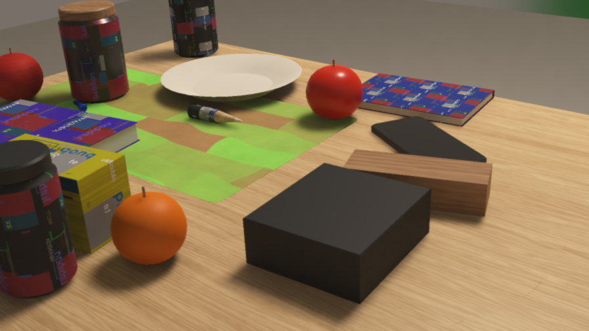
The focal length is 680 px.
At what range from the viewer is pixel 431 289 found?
55.3 centimetres

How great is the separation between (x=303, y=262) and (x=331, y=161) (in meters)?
0.246

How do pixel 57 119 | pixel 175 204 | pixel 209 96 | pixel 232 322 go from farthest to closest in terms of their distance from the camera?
pixel 209 96
pixel 57 119
pixel 175 204
pixel 232 322

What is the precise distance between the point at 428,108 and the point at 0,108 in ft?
1.907

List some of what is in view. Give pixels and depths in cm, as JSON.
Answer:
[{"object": "phone", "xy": [424, 140], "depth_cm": 81.1}, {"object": "box", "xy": [338, 230], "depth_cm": 55.5}, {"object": "plate", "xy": [231, 76], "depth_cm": 108.6}, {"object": "book", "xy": [424, 98], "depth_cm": 93.1}]

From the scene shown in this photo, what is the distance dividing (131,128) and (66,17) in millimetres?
224

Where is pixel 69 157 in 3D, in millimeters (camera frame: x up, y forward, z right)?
(7, 638, -212)

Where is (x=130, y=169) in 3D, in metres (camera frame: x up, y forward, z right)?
(-0.004, 0.792, -0.191)

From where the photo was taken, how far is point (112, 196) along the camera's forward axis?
63.6 centimetres

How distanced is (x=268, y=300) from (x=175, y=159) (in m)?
0.311

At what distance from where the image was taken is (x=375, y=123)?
0.865 metres

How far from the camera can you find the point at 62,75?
1144 mm

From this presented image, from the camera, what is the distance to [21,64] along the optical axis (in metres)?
0.997

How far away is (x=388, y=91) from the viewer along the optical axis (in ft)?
3.163

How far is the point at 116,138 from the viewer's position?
834 millimetres

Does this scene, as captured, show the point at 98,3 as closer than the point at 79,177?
No

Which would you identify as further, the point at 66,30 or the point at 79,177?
the point at 66,30

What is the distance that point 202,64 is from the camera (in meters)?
1.109
